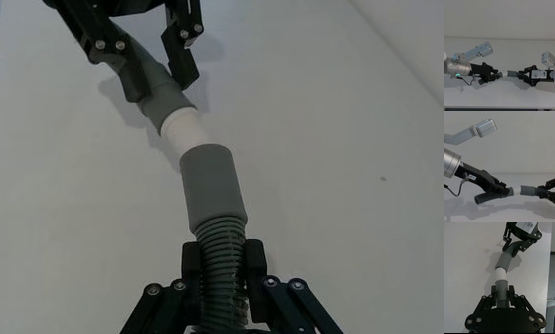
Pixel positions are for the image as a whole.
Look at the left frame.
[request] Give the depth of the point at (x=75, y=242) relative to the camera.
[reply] approx. 0.223 metres
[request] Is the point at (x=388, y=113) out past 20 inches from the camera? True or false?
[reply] false
